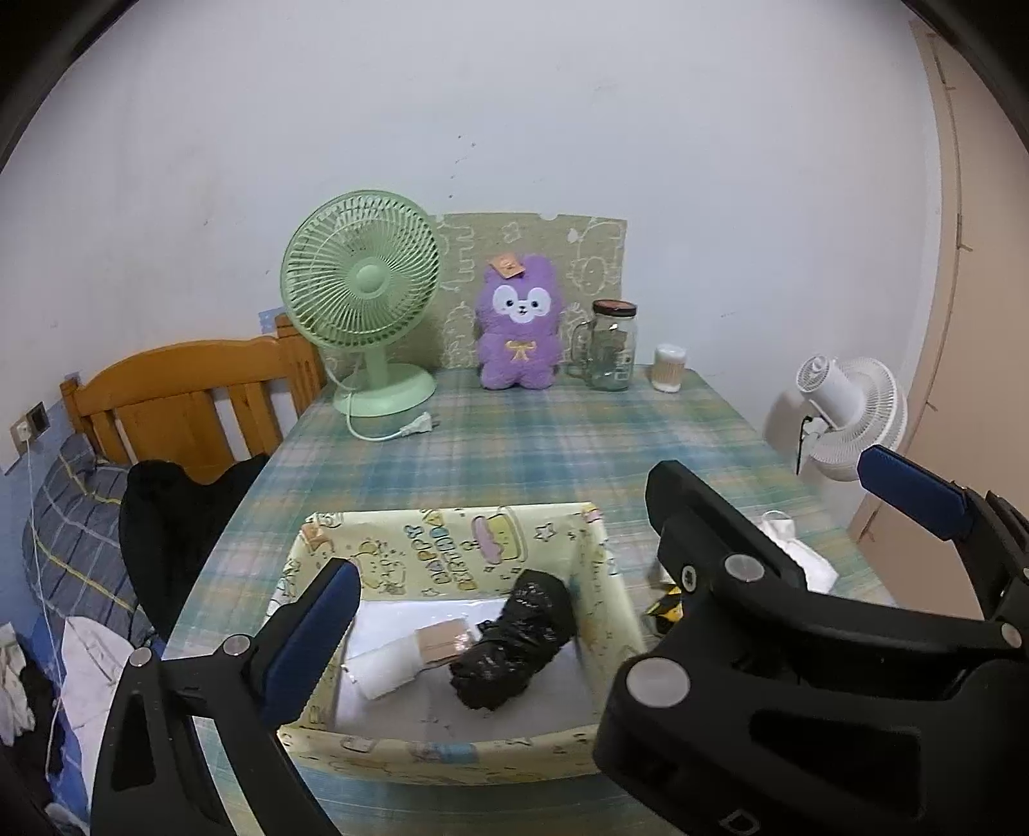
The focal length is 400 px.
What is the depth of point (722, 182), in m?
0.541
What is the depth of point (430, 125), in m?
0.470
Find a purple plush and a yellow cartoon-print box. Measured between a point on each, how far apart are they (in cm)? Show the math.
Purple plush: pixel (519, 312), depth ~ 58.4 cm
Yellow cartoon-print box: pixel (430, 552), depth ~ 25.4 cm
Gap across the image ~ 28.7 cm
Depth gap = 58.4 - 25.4 = 33.0 cm
Total distance = sqrt(gap across the image**2 + depth gap**2) = sqrt(28.7**2 + 33.0**2) = 43.7 cm
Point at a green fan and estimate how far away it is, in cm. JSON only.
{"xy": [362, 262], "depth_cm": 40.7}
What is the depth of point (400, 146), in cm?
48.5
